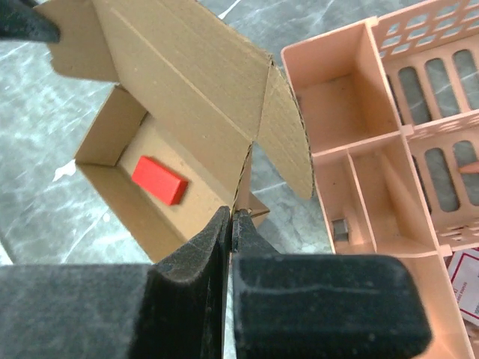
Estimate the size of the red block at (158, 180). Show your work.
Real span ≈ 5.8 cm
Opposite edges: (136, 166), (182, 195)
Span in the image = √((182 - 136)² + (195 - 166)²) = 54 px
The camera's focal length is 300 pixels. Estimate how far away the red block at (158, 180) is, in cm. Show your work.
Distance = focal length · real span / span in the image = 300 · 5.8 / 54 = 32.2 cm
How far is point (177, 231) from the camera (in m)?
0.307
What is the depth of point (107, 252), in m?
0.335
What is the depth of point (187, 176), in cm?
30.3
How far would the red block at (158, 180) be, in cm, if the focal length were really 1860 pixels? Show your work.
Distance = focal length · real span / span in the image = 1860 · 5.8 / 54 = 199.8 cm
